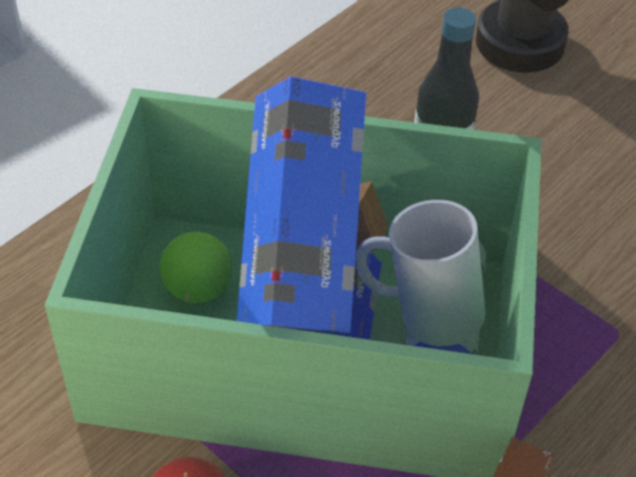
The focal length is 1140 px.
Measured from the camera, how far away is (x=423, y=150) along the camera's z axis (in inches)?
41.16

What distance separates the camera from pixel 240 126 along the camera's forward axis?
1059 mm

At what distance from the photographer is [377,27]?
140.0 cm

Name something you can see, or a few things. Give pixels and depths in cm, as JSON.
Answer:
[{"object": "box", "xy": [302, 207], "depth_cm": 88.4}]

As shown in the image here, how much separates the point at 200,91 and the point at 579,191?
1311mm

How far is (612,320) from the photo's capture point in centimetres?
110.8

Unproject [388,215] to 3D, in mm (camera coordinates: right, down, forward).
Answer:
(69, -23, 1118)

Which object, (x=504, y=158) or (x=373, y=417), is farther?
(x=504, y=158)

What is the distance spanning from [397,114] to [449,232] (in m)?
0.338

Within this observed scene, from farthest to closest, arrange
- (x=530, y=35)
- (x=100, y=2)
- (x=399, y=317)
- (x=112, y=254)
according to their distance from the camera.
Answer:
(x=100, y=2)
(x=530, y=35)
(x=399, y=317)
(x=112, y=254)

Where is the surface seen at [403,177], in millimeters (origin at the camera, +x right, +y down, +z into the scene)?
(81, -58, 1075)

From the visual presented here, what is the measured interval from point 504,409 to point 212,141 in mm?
383

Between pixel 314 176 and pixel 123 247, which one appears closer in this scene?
pixel 314 176

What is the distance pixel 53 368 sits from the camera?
105.8 centimetres

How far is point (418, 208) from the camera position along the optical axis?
969 mm

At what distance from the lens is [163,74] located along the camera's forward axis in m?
2.429

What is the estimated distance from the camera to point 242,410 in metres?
0.959

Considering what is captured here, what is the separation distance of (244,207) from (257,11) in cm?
151.6
